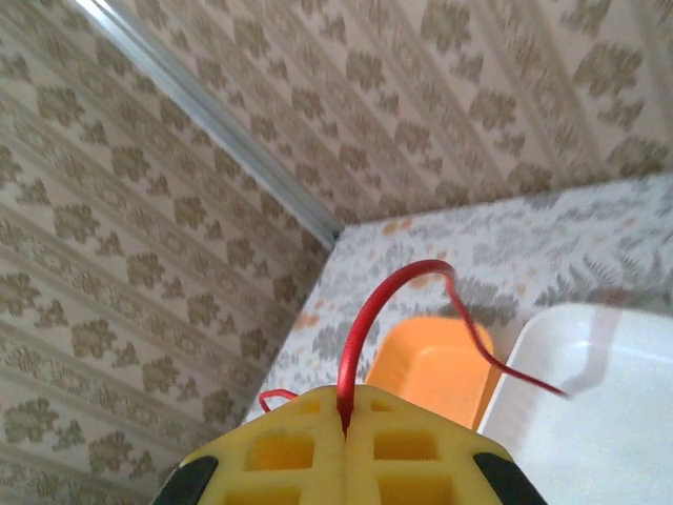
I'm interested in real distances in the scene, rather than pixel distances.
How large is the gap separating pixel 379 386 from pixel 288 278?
0.45 meters

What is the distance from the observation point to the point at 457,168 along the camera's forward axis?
2.262 ft

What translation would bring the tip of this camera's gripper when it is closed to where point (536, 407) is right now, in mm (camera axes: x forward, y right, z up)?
(343, 210, -131)

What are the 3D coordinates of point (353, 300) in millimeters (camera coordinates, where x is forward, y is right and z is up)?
(773, 27, -90)

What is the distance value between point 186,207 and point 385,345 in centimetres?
48.4

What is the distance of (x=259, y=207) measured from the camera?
2.980 feet

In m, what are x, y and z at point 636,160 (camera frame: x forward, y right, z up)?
(0.539, 0.395, 0.122)

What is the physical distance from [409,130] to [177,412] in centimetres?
65.6

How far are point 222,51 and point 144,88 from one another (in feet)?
0.59

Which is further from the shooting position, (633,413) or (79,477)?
(79,477)

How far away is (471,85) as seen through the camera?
21.91 inches

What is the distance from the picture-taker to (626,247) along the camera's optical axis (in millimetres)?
491

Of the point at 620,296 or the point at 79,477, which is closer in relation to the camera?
the point at 620,296

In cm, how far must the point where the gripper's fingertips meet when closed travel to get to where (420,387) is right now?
49.6

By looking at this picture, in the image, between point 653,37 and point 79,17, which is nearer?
point 653,37

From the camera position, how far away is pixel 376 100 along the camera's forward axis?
64.8 centimetres

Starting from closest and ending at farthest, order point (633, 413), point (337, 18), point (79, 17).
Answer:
point (633, 413)
point (337, 18)
point (79, 17)

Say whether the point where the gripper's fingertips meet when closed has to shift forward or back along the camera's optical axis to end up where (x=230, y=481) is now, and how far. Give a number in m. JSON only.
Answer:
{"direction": "back", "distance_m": 0.036}

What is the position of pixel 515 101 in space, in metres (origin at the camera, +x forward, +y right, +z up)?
(0.548, 0.237, 0.202)

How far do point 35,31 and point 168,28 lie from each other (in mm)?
202

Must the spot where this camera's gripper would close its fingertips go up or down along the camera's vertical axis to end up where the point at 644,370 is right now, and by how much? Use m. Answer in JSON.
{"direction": "down", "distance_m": 0.080}

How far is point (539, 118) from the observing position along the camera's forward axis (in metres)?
0.55

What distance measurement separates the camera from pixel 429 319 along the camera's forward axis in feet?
1.76

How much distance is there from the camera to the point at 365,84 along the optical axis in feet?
2.07

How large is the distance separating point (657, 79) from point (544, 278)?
0.26 m

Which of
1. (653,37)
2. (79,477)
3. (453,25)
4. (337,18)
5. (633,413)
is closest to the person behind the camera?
(633,413)

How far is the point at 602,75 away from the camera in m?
0.47
